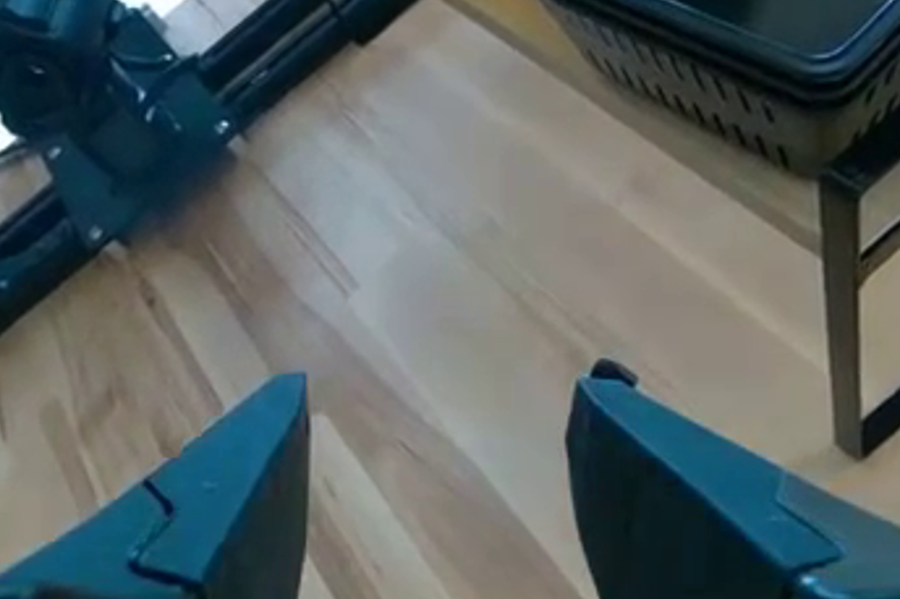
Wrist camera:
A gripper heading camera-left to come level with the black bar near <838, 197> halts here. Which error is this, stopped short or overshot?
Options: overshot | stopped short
overshot

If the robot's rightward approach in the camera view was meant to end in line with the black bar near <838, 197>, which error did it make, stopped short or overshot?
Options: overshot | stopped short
stopped short

